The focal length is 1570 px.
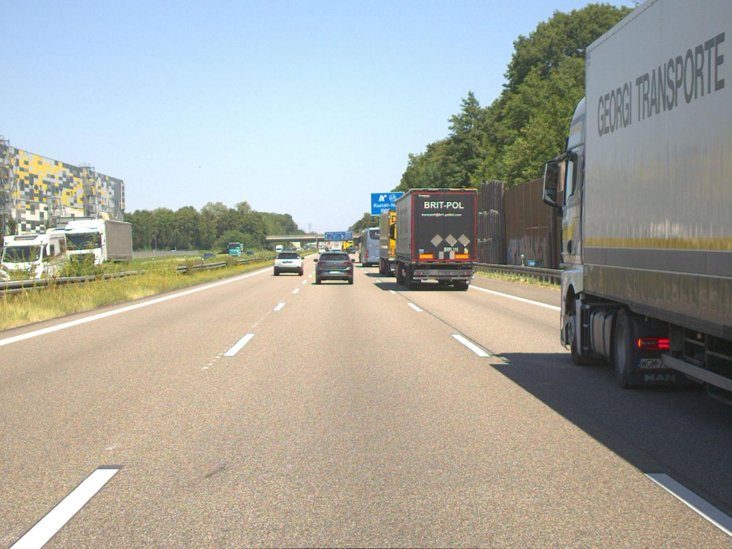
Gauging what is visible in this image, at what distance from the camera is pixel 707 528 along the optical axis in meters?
8.59

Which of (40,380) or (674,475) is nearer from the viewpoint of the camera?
(674,475)

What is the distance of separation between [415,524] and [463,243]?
51.4 m

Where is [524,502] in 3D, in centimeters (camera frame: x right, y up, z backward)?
(95, -136, -940)

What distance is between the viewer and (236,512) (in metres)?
8.98

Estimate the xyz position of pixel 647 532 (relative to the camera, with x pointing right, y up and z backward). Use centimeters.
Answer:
(151, -138, -846)

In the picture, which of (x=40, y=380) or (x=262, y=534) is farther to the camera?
(x=40, y=380)

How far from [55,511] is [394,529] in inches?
78.7

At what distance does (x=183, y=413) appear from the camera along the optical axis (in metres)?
14.4

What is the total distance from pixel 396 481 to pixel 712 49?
5.46 meters

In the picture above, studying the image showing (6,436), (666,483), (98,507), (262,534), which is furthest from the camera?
(6,436)

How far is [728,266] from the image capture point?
1297 cm

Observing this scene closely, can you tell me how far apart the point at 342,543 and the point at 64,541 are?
1.43 metres

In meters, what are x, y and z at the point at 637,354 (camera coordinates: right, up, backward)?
(3.01, -0.88, -17.43)

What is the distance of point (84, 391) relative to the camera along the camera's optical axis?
54.4 ft

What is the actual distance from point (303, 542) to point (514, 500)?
197 centimetres

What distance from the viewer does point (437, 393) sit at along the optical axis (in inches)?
650

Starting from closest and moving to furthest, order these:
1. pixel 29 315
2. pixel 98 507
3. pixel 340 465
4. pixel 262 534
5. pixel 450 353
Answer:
pixel 262 534
pixel 98 507
pixel 340 465
pixel 450 353
pixel 29 315

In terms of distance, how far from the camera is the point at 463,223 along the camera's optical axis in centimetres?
6000

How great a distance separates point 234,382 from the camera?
1761 cm

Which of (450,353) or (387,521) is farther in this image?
(450,353)

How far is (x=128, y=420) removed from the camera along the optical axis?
13743 millimetres

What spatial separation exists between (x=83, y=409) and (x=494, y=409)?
3.89m
